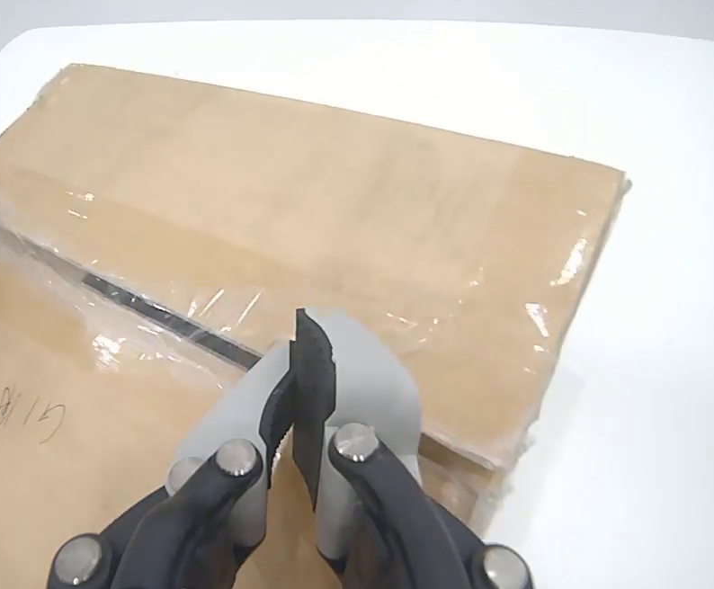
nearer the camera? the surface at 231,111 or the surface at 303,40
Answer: The surface at 231,111 is the nearer one.
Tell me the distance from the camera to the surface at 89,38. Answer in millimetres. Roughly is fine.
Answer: The surface at 89,38 sits about 582 mm away.
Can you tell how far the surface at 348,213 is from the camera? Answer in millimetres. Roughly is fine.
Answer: 170 mm or so.
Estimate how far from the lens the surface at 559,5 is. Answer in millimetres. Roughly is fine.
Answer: Close to 1413 mm.
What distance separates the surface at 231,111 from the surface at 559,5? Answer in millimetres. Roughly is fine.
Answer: Looks like 1581 mm.
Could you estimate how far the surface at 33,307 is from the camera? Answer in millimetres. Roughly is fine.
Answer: Its depth is about 170 mm.
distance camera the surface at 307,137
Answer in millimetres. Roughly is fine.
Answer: The camera is 194 mm from the surface at 307,137.
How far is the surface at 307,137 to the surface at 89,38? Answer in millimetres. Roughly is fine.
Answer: Looks like 598 mm.
